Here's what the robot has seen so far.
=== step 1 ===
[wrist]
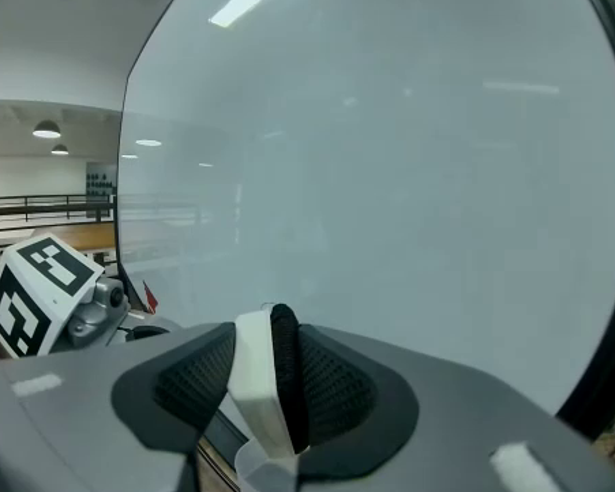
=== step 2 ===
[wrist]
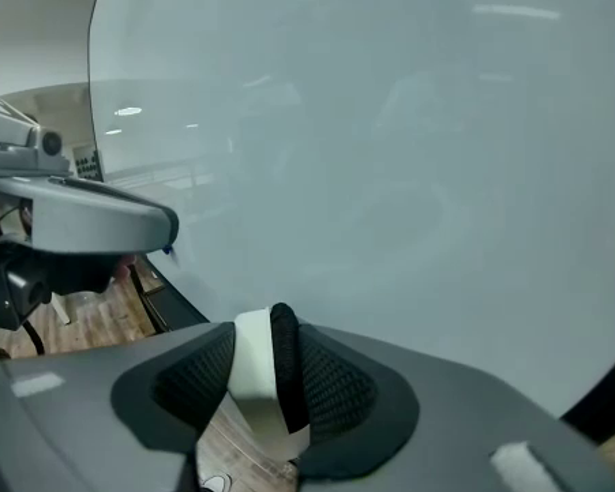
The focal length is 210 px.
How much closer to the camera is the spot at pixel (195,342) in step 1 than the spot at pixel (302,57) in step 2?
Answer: 3.2 cm
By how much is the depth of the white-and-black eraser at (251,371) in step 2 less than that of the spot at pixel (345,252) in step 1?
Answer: 5.8 cm
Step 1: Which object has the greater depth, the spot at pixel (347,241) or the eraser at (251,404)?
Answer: the spot at pixel (347,241)
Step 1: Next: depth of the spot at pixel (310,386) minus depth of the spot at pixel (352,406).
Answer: 2.6 cm
